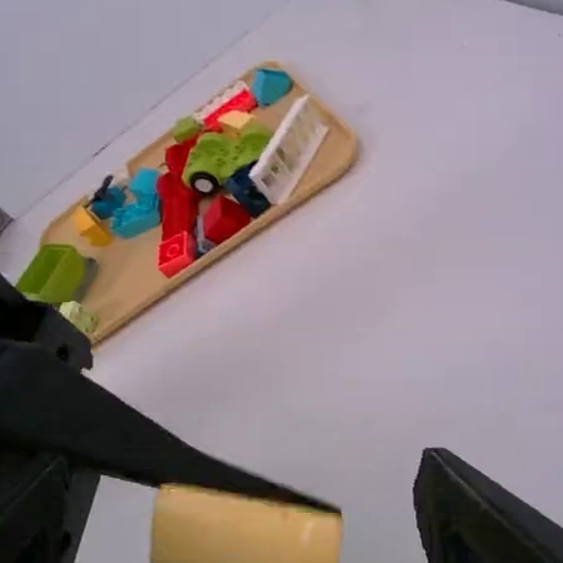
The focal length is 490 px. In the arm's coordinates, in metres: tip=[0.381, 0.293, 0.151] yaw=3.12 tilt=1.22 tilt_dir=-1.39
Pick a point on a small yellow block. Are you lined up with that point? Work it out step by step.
Small yellow block: at (247, 543)
Going straight down, the gripper lands at: (273, 495)
Offset right in the image ≈ 0.002 m
Offset up in the image ≈ -0.013 m
Image right, in the arm's axes = (cos(yaw), sin(yaw)) = (cos(3.12), sin(3.12)) = (-1.000, 0.022)
Image up, in the arm's axes = (-sin(yaw), cos(yaw)) = (-0.022, -1.000)
Move = offset right × image right + offset up × image up = 0.002 × (-1.000, 0.022) + (-0.013) × (-0.022, -1.000) = (-0.002, 0.013) m
Target = tip + move = (0.381, 0.293) + (-0.002, 0.013) = (0.379, 0.306) m
Distance to move = √((-0.002)² + 0.013²) = 0.013 m
Lined up (within 0.02 m)? 0.013 < 0.02, so yes
